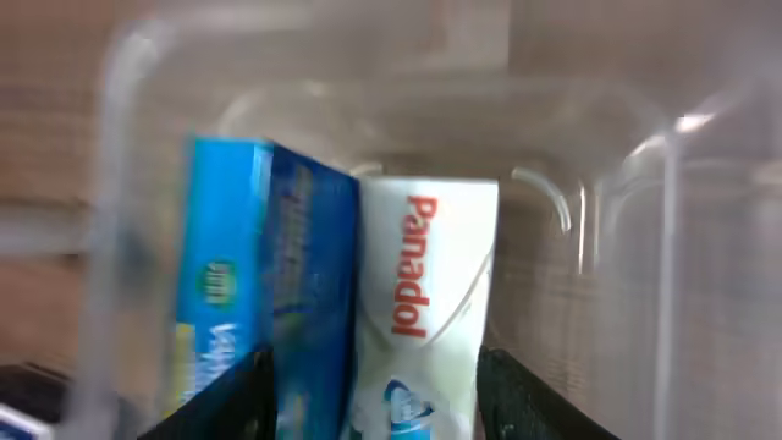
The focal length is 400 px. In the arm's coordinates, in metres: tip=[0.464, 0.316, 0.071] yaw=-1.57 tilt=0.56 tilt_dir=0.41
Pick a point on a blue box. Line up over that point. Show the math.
Blue box: pixel (264, 293)
Where the gripper would land: (408, 339)
Gap right in the image ≈ -0.026 m
Gap up in the image ≈ 0.017 m
Image right, in the arm's axes = (cos(yaw), sin(yaw)) = (cos(-1.57), sin(-1.57)) = (0.001, -1.000)
Image up, in the arm's axes = (-sin(yaw), cos(yaw)) = (1.000, 0.001)
Move = gap right * image right + gap up * image up = -0.026 * (0.001, -1.000) + 0.017 * (1.000, 0.001) = (0.017, 0.026) m
Target = tip + move = (0.464, 0.316) + (0.017, 0.026) = (0.481, 0.342) m
Distance to move = sqrt(0.017^2 + 0.026^2) = 0.031 m
Lined up before the move (within 0.02 m)? 0.031 >= 0.02, so no
